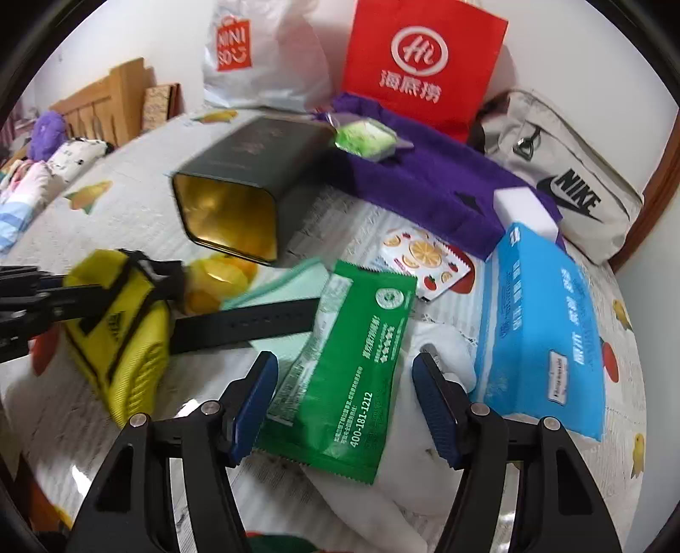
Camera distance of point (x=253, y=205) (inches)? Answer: 5.2
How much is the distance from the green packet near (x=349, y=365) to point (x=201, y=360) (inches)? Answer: 3.2
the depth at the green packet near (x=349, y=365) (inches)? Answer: 4.6
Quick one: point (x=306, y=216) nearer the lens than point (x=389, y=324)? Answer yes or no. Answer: no
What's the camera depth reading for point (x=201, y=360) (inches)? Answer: 4.9
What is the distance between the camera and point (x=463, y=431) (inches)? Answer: 2.5
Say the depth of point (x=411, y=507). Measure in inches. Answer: 3.2
